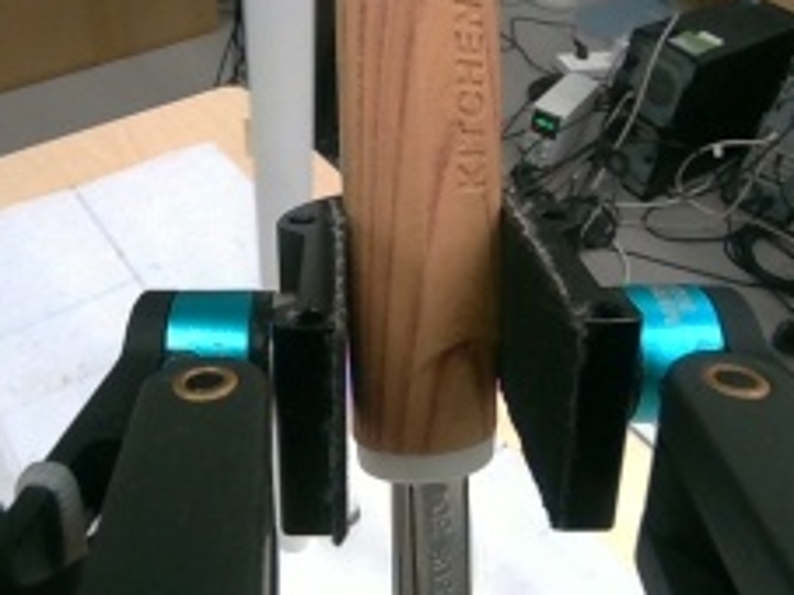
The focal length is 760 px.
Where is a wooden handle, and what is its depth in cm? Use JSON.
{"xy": [414, 131], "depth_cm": 9.9}
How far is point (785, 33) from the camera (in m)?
1.594
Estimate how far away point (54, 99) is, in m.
1.840
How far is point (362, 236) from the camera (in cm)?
10.3
